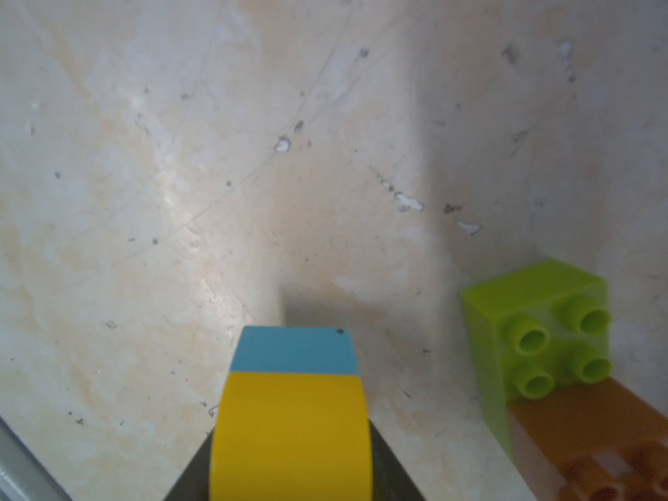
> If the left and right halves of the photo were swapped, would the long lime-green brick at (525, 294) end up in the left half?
yes
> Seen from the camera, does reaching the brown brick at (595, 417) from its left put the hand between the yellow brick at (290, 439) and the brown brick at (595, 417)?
yes
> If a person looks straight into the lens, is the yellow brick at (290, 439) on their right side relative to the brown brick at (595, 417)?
yes
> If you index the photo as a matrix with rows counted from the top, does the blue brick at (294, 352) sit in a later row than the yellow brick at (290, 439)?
no
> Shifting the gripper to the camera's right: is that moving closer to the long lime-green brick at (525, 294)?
yes
